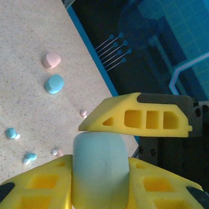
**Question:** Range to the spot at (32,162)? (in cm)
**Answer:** Roughly 34.4 cm.

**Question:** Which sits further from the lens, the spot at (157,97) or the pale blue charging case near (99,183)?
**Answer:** The spot at (157,97).

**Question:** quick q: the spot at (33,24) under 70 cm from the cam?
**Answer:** Yes.

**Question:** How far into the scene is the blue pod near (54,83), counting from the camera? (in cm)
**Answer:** Roughly 44.3 cm.

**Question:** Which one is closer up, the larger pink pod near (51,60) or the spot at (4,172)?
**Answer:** The spot at (4,172).

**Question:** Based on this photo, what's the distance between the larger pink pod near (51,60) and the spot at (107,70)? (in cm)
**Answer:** Roughly 32.7 cm.

